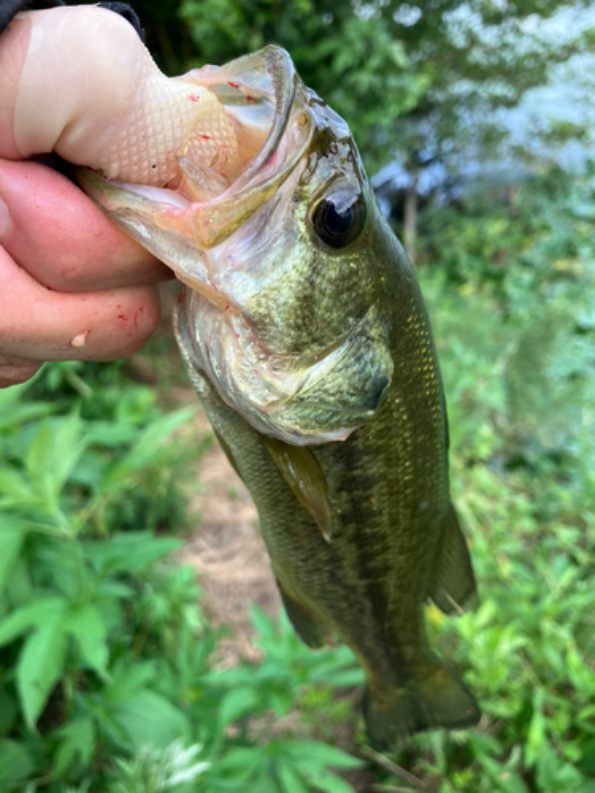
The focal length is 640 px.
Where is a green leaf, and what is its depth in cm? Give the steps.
Pixel: (40, 666)
Edges: (27, 724), (54, 617)
Apparent size = √((54 - 27)² + (724 - 617)²) = 110 px
Real size ≈ 9.0 cm
Depth = focal length × real size / apparent size = 640 × 9.0 / 110 = 52.4 cm
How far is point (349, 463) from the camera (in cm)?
47.2
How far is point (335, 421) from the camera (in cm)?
43.0
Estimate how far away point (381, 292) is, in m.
0.422
